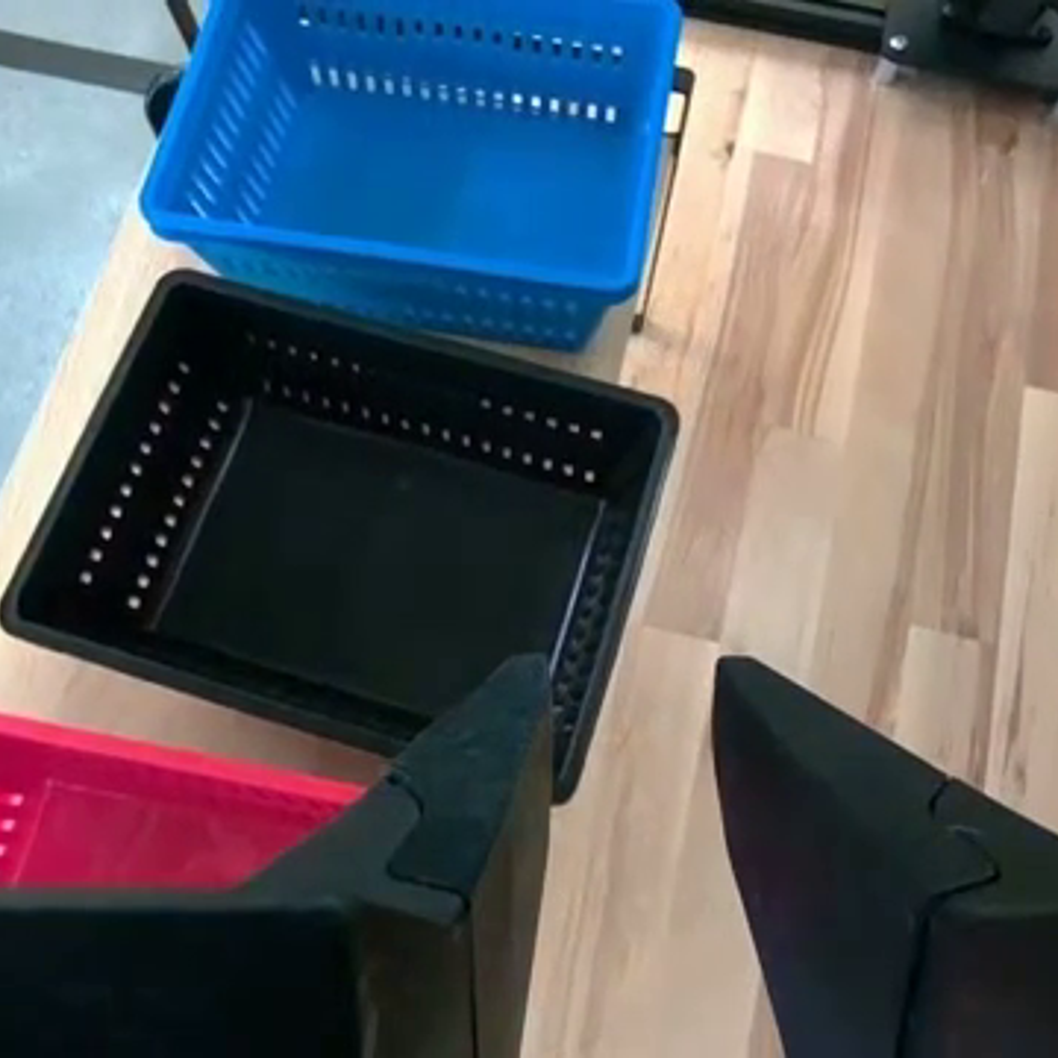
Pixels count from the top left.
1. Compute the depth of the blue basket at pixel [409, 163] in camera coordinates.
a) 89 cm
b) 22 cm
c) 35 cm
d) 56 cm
c
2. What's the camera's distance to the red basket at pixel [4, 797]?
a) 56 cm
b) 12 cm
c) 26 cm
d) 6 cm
c
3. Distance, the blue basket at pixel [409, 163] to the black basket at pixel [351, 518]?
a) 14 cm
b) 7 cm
a
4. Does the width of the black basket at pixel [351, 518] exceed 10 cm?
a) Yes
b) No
a
